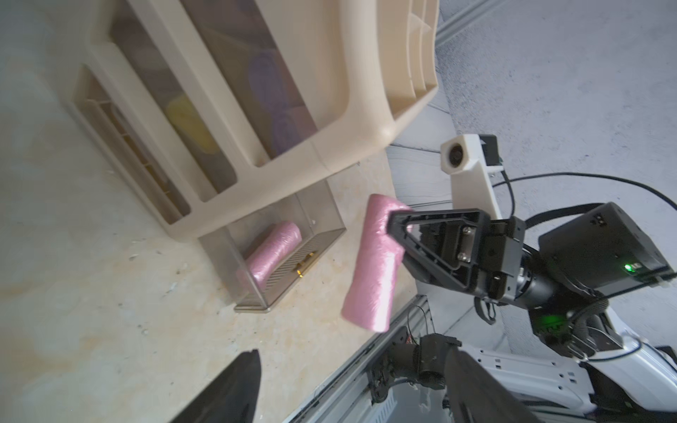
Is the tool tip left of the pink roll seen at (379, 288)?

yes

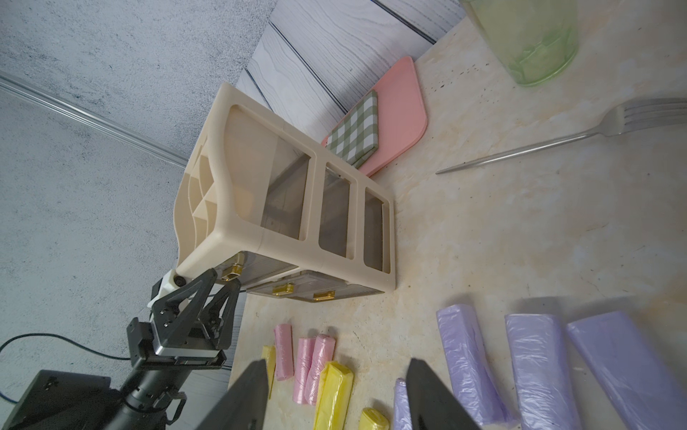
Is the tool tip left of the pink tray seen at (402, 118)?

yes

